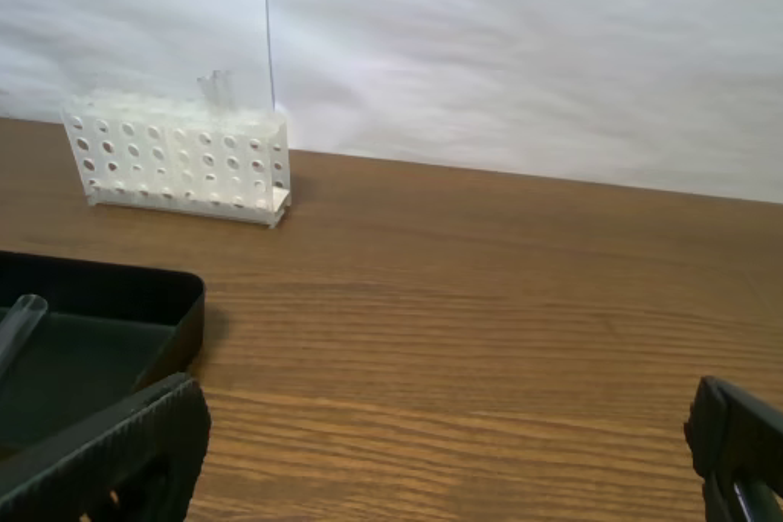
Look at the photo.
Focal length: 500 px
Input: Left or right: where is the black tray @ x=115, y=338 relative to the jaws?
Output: Left
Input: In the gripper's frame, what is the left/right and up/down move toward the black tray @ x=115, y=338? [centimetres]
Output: Left: 22.3 cm, down: 13.2 cm
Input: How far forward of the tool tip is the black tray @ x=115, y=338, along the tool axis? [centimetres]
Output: About 18.5 cm
